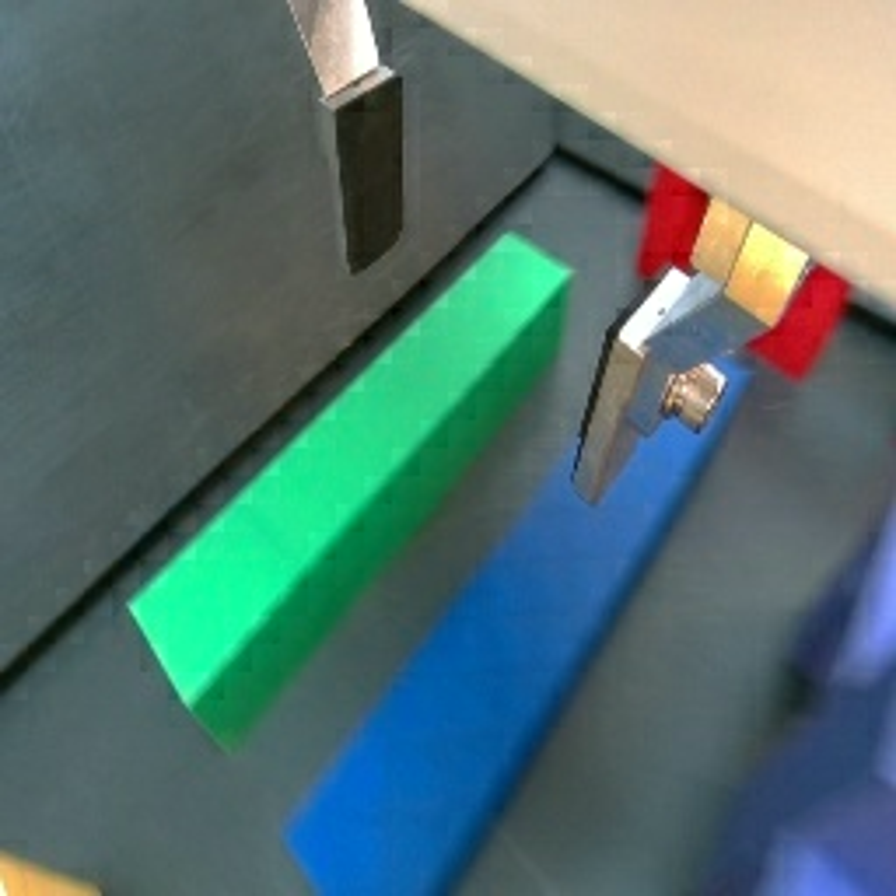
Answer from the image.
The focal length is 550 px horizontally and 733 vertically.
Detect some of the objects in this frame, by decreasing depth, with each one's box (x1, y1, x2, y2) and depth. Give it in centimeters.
- red block: [637, 164, 850, 378]; 26.5 cm
- green rectangular block: [130, 234, 570, 749]; 17.5 cm
- dark blue object: [287, 364, 749, 896]; 14.6 cm
- yellow wooden block: [724, 224, 808, 329]; 8.8 cm

